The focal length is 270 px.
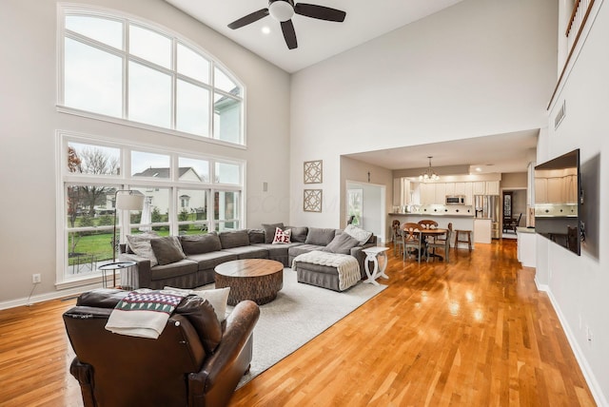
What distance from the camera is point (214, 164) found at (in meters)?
6.24

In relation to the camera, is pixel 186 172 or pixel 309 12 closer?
pixel 309 12

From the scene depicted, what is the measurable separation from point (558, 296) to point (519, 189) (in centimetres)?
898

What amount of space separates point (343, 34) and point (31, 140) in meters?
6.05

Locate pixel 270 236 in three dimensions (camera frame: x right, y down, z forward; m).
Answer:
(-0.81, 0.78, 6.42)

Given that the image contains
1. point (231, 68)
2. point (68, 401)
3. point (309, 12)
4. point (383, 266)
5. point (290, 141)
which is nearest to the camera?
point (68, 401)

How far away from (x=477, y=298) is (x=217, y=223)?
17.3ft

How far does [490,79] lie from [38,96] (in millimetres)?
7201

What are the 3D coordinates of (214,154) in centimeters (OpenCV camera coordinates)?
(-204, -111, 612)

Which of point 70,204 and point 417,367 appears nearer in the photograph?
point 417,367

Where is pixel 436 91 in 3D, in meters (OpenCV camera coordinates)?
(2.65, -2.25, 5.41)

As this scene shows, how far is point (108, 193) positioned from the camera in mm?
4586

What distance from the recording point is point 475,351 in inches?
102

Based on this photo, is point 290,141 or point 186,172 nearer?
point 186,172

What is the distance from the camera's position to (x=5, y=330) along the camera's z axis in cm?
296

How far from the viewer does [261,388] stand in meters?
2.05

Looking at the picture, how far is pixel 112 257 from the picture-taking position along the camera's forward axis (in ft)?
15.5

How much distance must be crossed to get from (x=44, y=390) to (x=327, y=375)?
7.09ft

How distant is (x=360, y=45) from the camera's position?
21.4 ft

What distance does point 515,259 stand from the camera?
677cm

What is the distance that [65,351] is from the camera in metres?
2.57

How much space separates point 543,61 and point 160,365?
20.8ft

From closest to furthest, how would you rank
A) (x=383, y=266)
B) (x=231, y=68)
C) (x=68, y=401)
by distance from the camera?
(x=68, y=401) < (x=383, y=266) < (x=231, y=68)
